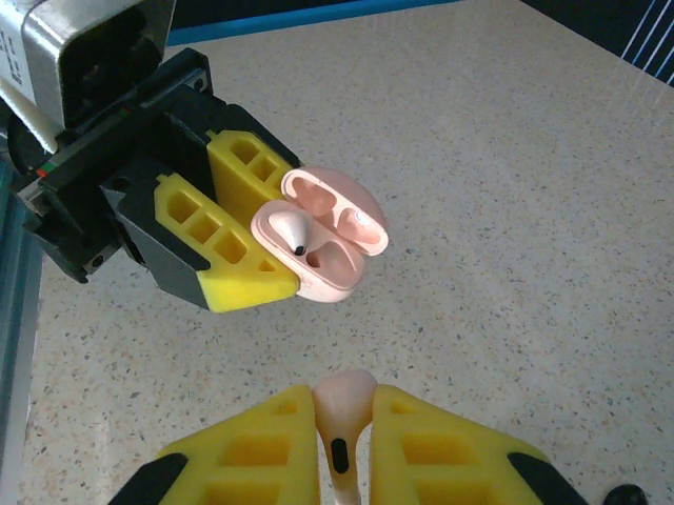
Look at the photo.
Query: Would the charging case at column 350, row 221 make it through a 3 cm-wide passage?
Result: no
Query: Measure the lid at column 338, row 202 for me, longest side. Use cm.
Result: I'd guess 4.4 cm.
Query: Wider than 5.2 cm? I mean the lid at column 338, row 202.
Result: no
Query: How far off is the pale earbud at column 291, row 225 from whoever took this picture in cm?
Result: It's about 15.1 cm away.
